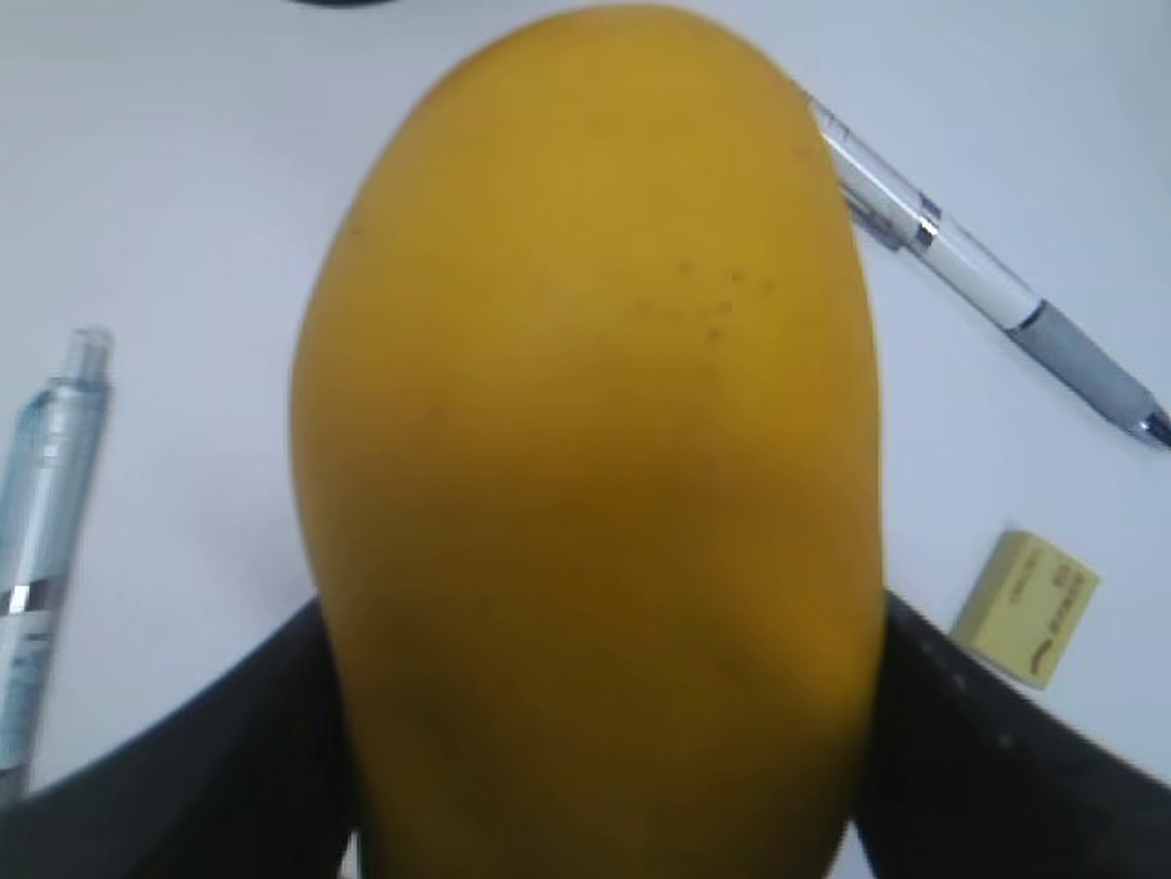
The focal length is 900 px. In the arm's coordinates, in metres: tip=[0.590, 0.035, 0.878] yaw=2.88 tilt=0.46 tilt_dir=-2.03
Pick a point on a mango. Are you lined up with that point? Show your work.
Mango: at (593, 475)
Where the gripper would land: (606, 671)
Offset right in the image ≈ -0.007 m
Offset up in the image ≈ 0.025 m
Image right, in the arm's axes = (cos(yaw), sin(yaw)) = (cos(2.88), sin(2.88)) = (-0.966, 0.259)
Image up, in the arm's axes = (-sin(yaw), cos(yaw)) = (-0.259, -0.966)
Move = offset right × image right + offset up × image up = -0.007 × (-0.966, 0.259) + 0.025 × (-0.259, -0.966) = (0.000, -0.026) m
New position = tip + move = (0.590, 0.035) + (0.000, -0.026) = (0.590, 0.009) m
Length of the move = √(0.000² + (-0.026)²) = 0.026 m
Lined up (within 0.02 m)? 0.026 ≥ 0.02, so no
